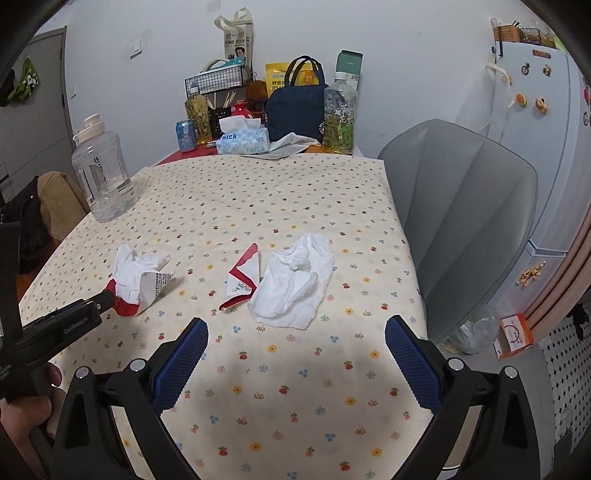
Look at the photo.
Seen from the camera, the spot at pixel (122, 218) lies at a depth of 35.9 cm.
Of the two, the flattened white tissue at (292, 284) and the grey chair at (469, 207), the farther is the grey chair.
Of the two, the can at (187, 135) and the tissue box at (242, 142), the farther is the can.
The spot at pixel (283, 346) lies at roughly 18.5 cm from the camera.
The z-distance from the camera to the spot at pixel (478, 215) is 38.8 cm.
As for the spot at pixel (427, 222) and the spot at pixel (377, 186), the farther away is the spot at pixel (427, 222).
